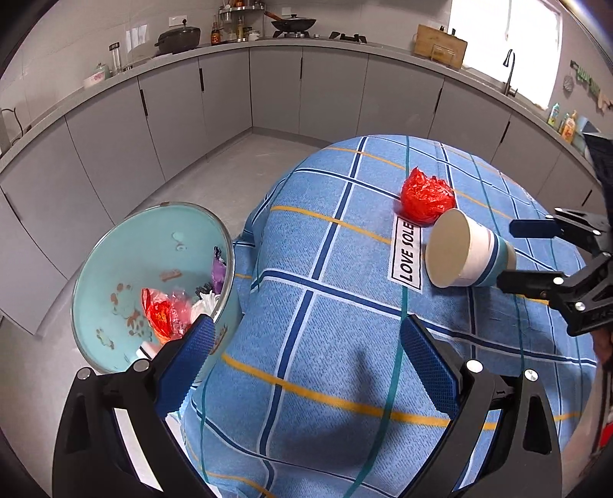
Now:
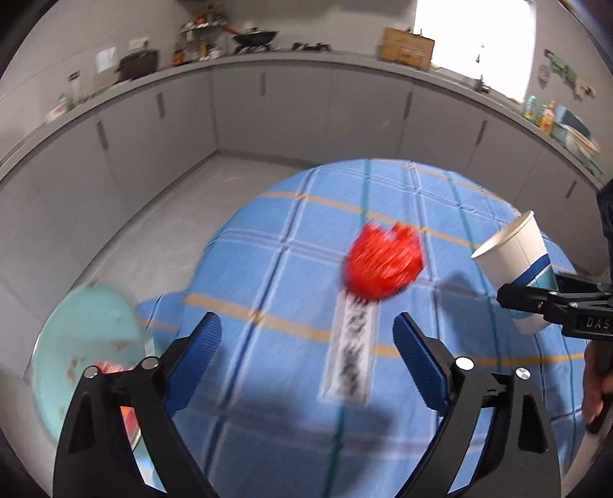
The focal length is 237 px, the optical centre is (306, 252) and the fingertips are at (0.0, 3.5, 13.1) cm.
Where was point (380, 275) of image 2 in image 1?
[425, 199]
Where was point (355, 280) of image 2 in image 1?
[407, 205]
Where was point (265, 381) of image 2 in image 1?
[346, 262]
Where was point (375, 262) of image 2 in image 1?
[421, 192]
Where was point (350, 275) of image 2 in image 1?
[401, 204]
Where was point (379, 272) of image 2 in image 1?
[425, 199]
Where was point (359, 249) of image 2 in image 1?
[409, 184]
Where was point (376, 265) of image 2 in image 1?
[422, 194]
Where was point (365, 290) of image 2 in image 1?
[411, 216]
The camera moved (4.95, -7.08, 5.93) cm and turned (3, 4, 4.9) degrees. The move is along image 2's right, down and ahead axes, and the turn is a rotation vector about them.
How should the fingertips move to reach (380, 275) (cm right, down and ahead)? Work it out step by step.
In image 1: (425, 199)
Lens distortion: too large to triangulate
Estimated depth ≈ 18.0 cm
Right of the camera ≈ 5.8 cm
Down from the camera ≈ 1.8 cm
From the fingertips = (right, down, depth) - fingertips = (5.8, 1.8, 18.0) - (0.0, 3.5, 13.1) = (5.8, -1.7, 4.9) cm
Between the fingers? no
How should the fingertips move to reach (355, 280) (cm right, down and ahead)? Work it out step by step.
In image 1: (407, 205)
Lens distortion: too large to triangulate
Estimated depth ≈ 18.9 cm
Right of the camera = (x - centre x) · depth / focal length = (355 - 306) · 18.9 / 237 = 3.9 cm
Down from the camera = (y - centre y) · depth / focal length = (280 - 252) · 18.9 / 237 = 2.2 cm
From the fingertips = (right, down, depth) - fingertips = (3.9, 2.2, 18.9) - (0.0, 3.5, 13.1) = (3.9, -1.3, 5.8) cm
Between the fingers? no
